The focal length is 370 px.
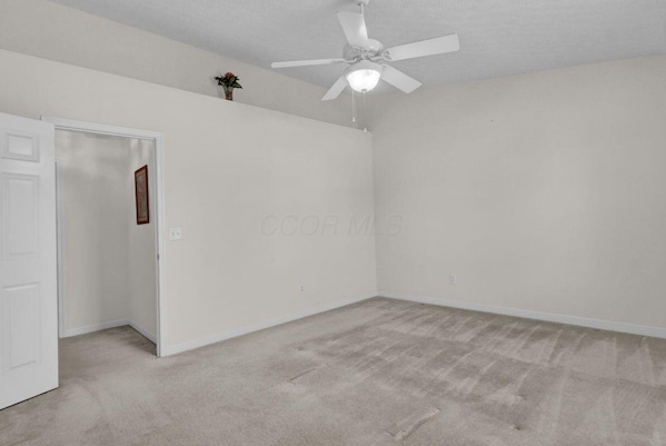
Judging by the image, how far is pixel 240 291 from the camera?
399 centimetres

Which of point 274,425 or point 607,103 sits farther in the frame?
point 607,103

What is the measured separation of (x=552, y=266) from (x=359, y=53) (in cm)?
333

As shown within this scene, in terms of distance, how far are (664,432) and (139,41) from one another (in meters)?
4.94

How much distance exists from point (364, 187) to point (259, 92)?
2030 millimetres

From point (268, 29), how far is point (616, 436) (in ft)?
13.0

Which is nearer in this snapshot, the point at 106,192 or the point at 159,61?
the point at 159,61

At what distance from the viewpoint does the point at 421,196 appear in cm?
522

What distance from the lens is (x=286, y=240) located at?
4.48 metres

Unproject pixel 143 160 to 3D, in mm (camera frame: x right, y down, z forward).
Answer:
(-2071, -681, 4017)

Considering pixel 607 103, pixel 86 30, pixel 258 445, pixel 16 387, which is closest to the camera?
pixel 258 445

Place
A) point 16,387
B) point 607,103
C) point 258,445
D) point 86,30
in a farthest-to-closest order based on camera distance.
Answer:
1. point 607,103
2. point 86,30
3. point 16,387
4. point 258,445

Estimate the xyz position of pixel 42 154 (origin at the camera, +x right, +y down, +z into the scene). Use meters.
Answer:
(-2.08, -0.49, 2.63)

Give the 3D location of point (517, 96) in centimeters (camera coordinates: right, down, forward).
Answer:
(221, -152, 445)

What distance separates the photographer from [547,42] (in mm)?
3597

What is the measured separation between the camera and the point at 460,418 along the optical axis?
2.25 meters

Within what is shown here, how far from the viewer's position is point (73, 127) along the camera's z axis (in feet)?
9.58

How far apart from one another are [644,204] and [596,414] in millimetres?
2506

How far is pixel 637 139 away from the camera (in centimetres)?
377

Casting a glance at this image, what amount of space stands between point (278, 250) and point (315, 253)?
61 cm

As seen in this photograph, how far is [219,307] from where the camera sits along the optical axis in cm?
380

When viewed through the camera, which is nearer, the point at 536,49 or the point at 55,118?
the point at 55,118

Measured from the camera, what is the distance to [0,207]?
2.41 m
